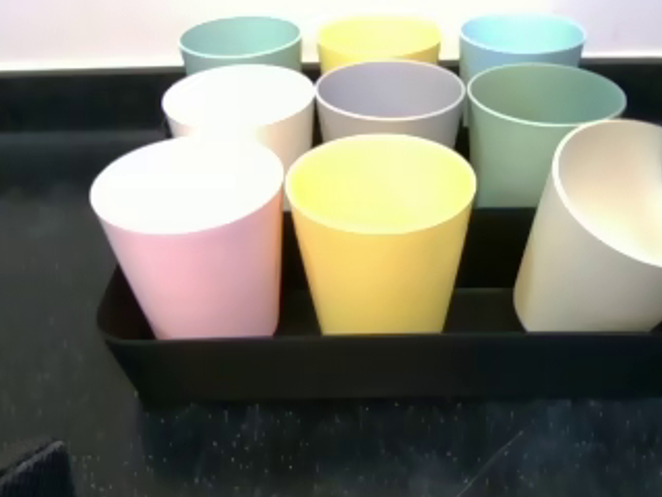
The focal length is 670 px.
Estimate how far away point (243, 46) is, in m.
0.42
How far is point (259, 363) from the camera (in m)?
0.27
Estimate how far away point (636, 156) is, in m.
0.28
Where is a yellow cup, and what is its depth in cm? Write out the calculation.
Location: (381, 187)
Endpoints: (380, 135), (380, 332)
Span in pixels = 332 − 135 = 197 px
Actual span ≈ 8.5 cm
Depth = focal length × actual span ÷ span in pixels = 670 × 8.5 ÷ 197 = 28.9 cm
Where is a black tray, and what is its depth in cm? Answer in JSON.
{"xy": [483, 361], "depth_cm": 27.5}
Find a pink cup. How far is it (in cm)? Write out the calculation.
Location: (185, 195)
Endpoints: (187, 137), (187, 336)
Span in pixels = 336 − 137 = 199 px
Actual span ≈ 8.5 cm
Depth = focal length × actual span ÷ span in pixels = 670 × 8.5 ÷ 199 = 28.6 cm
